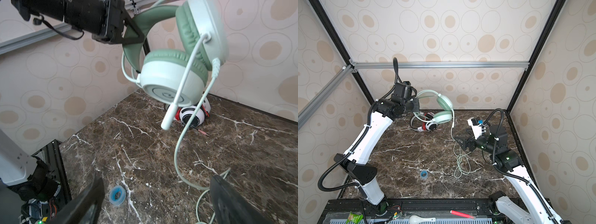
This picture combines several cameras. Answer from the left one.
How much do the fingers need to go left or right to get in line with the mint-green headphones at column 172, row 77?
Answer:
Right: 2.1 cm.
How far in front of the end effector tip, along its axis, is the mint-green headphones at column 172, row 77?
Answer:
9.5 cm.
